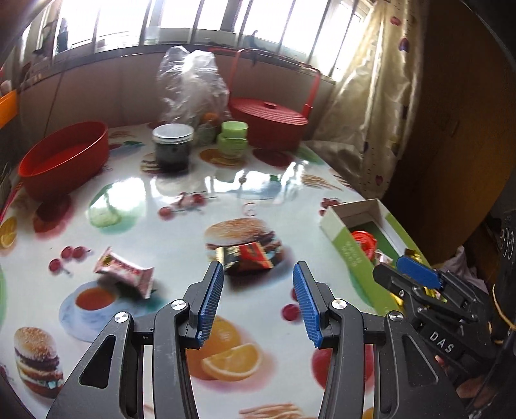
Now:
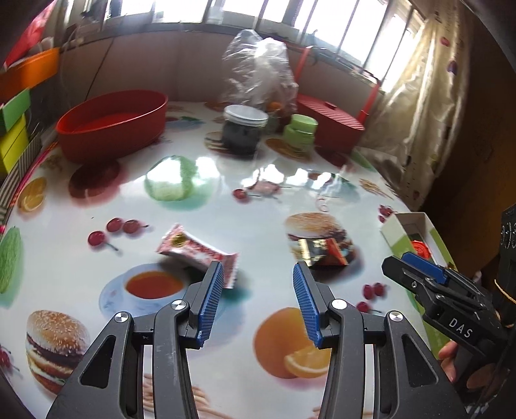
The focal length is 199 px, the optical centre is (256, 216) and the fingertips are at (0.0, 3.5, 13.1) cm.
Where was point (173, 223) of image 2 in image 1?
[106, 246]
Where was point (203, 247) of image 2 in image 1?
[125, 265]
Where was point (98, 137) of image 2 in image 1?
[52, 175]
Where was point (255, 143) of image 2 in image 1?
[187, 158]
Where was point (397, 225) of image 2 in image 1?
[335, 218]
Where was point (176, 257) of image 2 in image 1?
[107, 274]
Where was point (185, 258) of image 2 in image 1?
[113, 275]
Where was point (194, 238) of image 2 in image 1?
[119, 257]
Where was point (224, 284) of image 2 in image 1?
[143, 294]
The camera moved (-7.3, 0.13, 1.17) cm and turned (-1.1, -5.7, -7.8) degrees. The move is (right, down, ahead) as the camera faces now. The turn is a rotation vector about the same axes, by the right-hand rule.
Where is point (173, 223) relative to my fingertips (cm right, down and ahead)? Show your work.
Same point in image 1: (106, 246)
Lens distortion: too large to triangulate
Estimated depth ~ 18.9 cm
Right of the camera ~ -8.4 cm
Down from the camera ~ 0.7 cm
From the fingertips = (right, down, depth) - fingertips = (-8.4, 0.7, 18.9) - (0.0, 3.5, 13.1) = (-8.4, -2.8, 5.8) cm
Is that point where the fingertips would close? no
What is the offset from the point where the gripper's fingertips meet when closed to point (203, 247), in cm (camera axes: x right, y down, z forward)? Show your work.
Same point in image 1: (125, 265)
Lens distortion: too large to triangulate
Estimated depth ~ 16.1 cm
Right of the camera = (x - centre x) * depth / focal length = (203 - 256) * 16.1 / 199 = -4.3 cm
Down from the camera = (y - centre y) * depth / focal length = (247 - 216) * 16.1 / 199 = 2.5 cm
From the fingertips = (right, down, depth) - fingertips = (-4.3, 2.5, 16.1) - (0.0, 3.5, 13.1) = (-4.3, -1.0, 3.0) cm
Is that point where the fingertips would close? no
